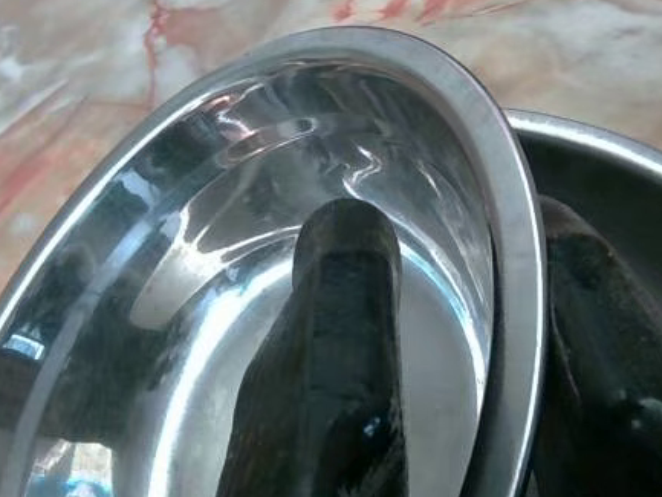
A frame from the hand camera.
Which is nearer to us in this shot, the surface at 607,135 or the surface at 185,256? Of the surface at 607,135 and the surface at 185,256, the shallower in depth is the surface at 607,135.
which of the surface at 5,139 and the surface at 425,320 does the camera see from farther away Comparing the surface at 425,320 and the surface at 5,139, the more distant object is the surface at 5,139.
Is the surface at 211,204 more than 300 mm from where the picture was taken? No
